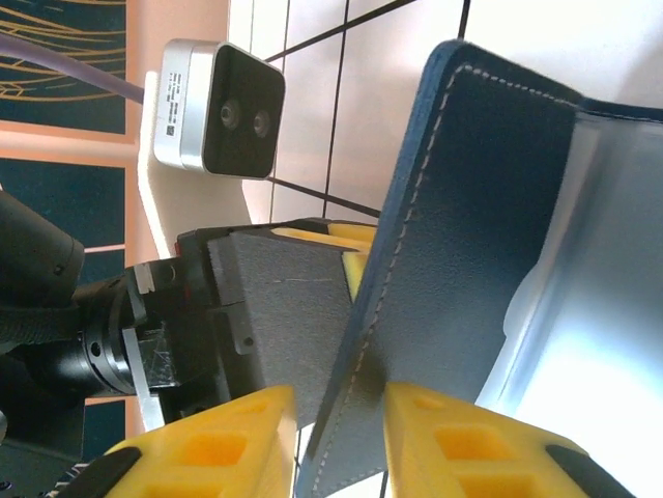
1. Determine the distance from the spot at (x=365, y=42) to the spot at (x=318, y=344). (in centimeters)
Looks like 17.9 centimetres.
2. If I drew a straight line from the spot at (x=445, y=113) to the spot at (x=229, y=134), how long would it be? (in centimeters)
Approximately 9.2 centimetres.
3. Tell me how far into the scene the spot at (x=152, y=139) sits, measured from the camera. (in centimeters)
About 14.5 centimetres from the camera.
4. Now find how far the spot at (x=152, y=139) is from the spot at (x=332, y=320). (in centimeters)
It's about 9.5 centimetres.
5. Let me know the depth of the spot at (x=95, y=284). (in centimeters)
The depth is 18.6 centimetres.
6. What's the range from the camera to the spot at (x=365, y=42)? (in centimeters)
Roughly 21.9 centimetres from the viewpoint.
7. Could you estimate how far the spot at (x=445, y=113) is from the camera? (in centimeters)
It's roughly 7.4 centimetres from the lens.
